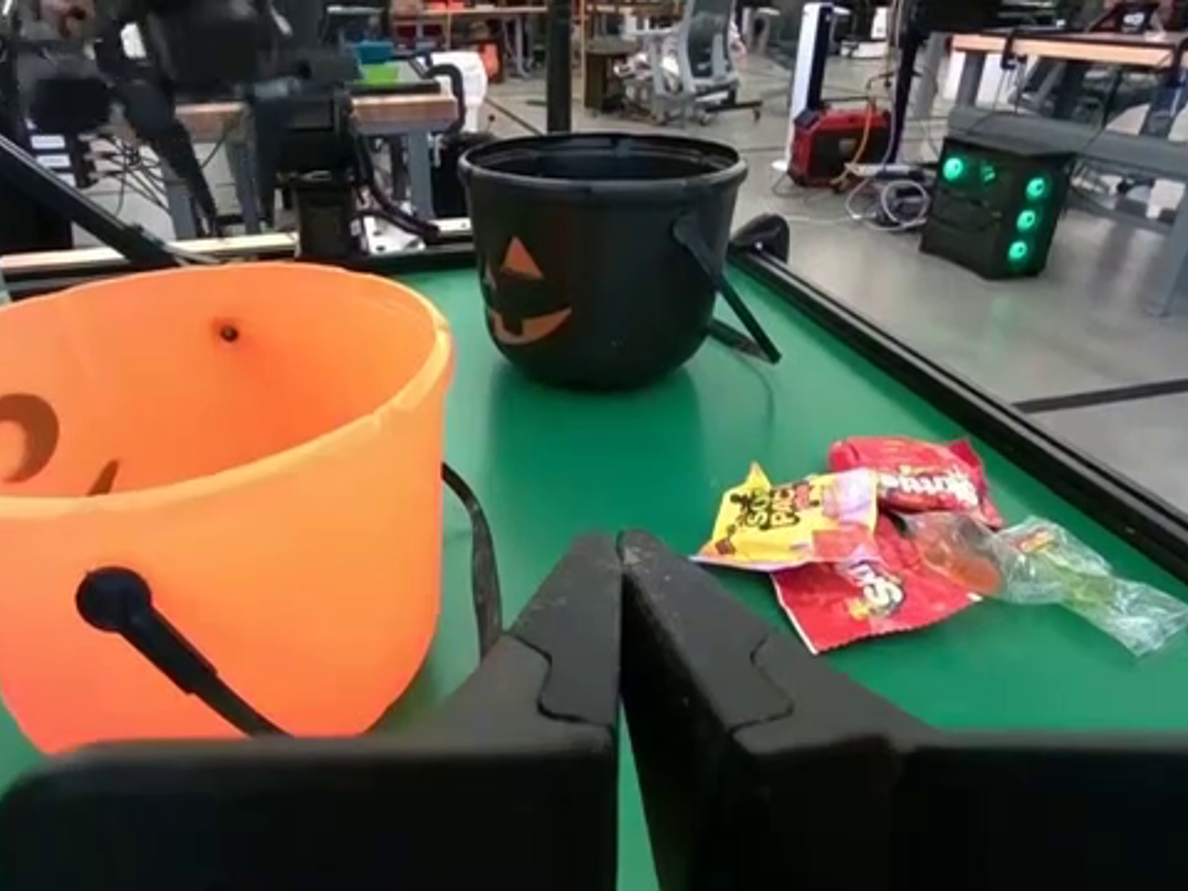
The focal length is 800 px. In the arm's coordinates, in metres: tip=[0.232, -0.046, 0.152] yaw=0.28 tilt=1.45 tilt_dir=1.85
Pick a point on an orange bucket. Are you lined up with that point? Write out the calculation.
Orange bucket: pixel (134, 471)
Spot straight below the gripper: below the picture
Error right in the picture ~ -0.176 m
Error up in the picture ~ 0.202 m
Picture right, in the arm's axes = (cos(yaw), sin(yaw)) = (cos(0.28), sin(0.28)) = (0.961, 0.276)
Picture up, in the arm's axes = (-sin(yaw), cos(yaw)) = (-0.276, 0.961)
Move = error right * picture right + error up * picture up = -0.176 * (0.961, 0.276) + 0.202 * (-0.276, 0.961) = (-0.225, 0.146) m
Target = tip + move = (0.232, -0.046) + (-0.225, 0.146) = (0.007, 0.100) m
Distance to move = sqrt((-0.225)**2 + 0.146**2) = 0.268 m
Lined up (within 0.02 m)? 0.268 >= 0.02, so no
